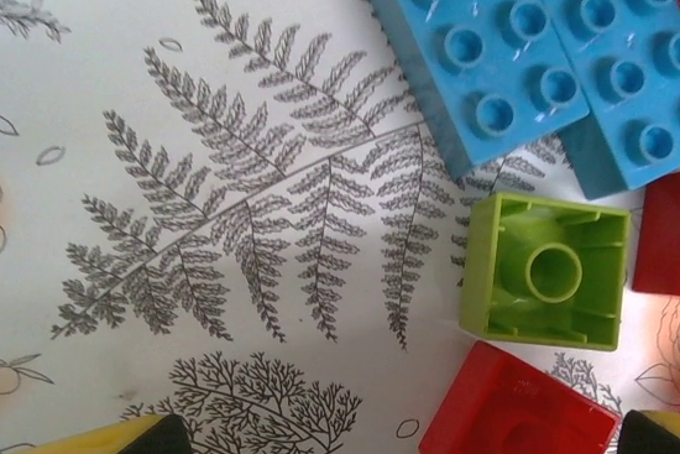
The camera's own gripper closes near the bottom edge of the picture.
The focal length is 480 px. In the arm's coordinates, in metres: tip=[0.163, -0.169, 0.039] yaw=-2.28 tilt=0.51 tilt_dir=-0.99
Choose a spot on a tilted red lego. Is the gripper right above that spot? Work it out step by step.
Tilted red lego: at (518, 439)
Going straight down, the gripper lands at: (384, 399)
Error right in the image ≈ 0.027 m
Error up in the image ≈ -0.005 m
Image right, in the arm's axes = (cos(yaw), sin(yaw)) = (cos(-2.28), sin(-2.28)) = (-0.651, -0.759)
Image up, in the arm's axes = (-sin(yaw), cos(yaw)) = (0.759, -0.651)
Move = error right * image right + error up * image up = 0.027 * (-0.651, -0.759) + (-0.005) * (0.759, -0.651) = (-0.021, -0.017) m
Goal = tip + move = (0.163, -0.169) + (-0.021, -0.017) = (0.142, -0.186) m
Length of the move = sqrt((-0.021)^2 + (-0.017)^2) = 0.027 m
Lined up (within 0.02 m)? 0.027 >= 0.02, so no
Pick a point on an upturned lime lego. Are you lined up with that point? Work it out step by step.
Upturned lime lego: at (548, 271)
Going straight down, the gripper lands at: (384, 399)
Error right in the image ≈ 0.039 m
Error up in the image ≈ 0.032 m
Image right, in the arm's axes = (cos(yaw), sin(yaw)) = (cos(-2.28), sin(-2.28)) = (-0.651, -0.759)
Image up, in the arm's axes = (-sin(yaw), cos(yaw)) = (0.759, -0.651)
Move = error right * image right + error up * image up = 0.039 * (-0.651, -0.759) + 0.032 * (0.759, -0.651) = (-0.001, -0.050) m
Goal = tip + move = (0.163, -0.169) + (-0.001, -0.050) = (0.162, -0.219) m
Length of the move = sqrt((-0.001)^2 + (-0.050)^2) = 0.050 m
Lined up (within 0.02 m)? 0.050 >= 0.02, so no
